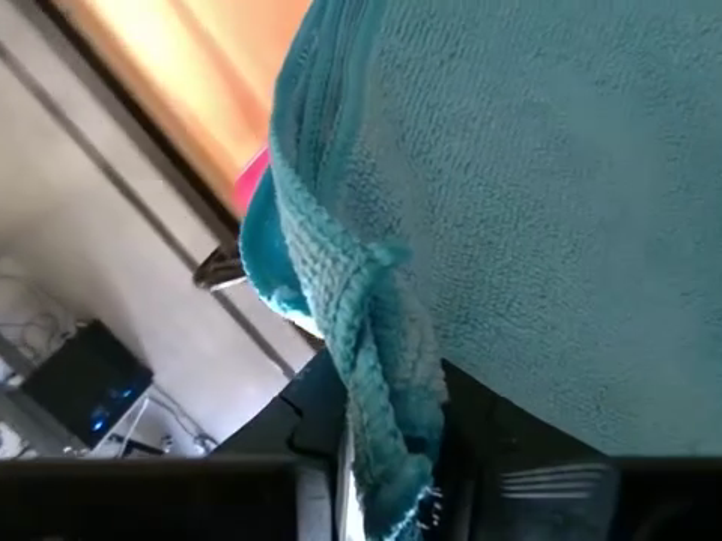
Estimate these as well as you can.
How far is pixel (x=101, y=365) away from pixel (x=56, y=122)? I need it in cm. Round it. Say it as you would aloud.
one hundred thirty-nine centimetres

How far is pixel (x=199, y=305) away from pixel (x=179, y=447)? I need it in cm. Round it. Say it as you would aloud.
one hundred forty-four centimetres

How far is pixel (x=143, y=370) away from pixel (x=181, y=245)? I need it in cm. Round it. Say it as you would aloud.
one hundred thirteen centimetres

